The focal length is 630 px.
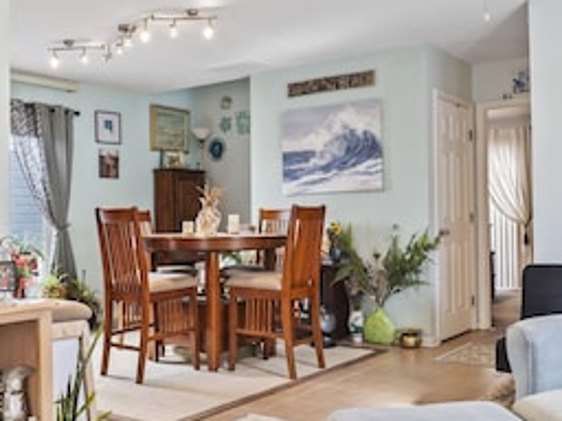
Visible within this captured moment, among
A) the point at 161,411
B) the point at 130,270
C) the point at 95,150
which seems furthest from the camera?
the point at 95,150

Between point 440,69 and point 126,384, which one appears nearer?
point 126,384

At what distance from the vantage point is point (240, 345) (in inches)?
189

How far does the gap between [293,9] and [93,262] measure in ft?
11.5

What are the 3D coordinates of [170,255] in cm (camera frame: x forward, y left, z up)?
(508, 89, -36)

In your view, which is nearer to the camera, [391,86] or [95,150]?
[391,86]

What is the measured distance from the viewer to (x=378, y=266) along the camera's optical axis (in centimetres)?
534

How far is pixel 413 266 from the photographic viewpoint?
506 cm

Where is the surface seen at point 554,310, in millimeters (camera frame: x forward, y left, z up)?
(3197, -1368, -500)

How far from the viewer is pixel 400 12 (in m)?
4.23

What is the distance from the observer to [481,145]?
5.94 metres

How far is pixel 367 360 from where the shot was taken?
15.3 feet

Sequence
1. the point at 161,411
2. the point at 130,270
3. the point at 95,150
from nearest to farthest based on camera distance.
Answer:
1. the point at 161,411
2. the point at 130,270
3. the point at 95,150

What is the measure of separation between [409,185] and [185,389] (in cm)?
249

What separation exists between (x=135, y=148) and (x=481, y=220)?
3651 millimetres

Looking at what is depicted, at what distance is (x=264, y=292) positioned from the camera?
419 centimetres

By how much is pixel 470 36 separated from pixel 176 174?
3.41 metres

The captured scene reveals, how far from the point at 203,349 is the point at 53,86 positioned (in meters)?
2.95

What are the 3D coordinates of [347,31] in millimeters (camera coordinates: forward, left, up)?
(4695, -494, 1322)

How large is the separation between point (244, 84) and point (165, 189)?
149 cm

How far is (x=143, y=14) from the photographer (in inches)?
162

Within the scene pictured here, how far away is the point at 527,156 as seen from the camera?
25.7ft
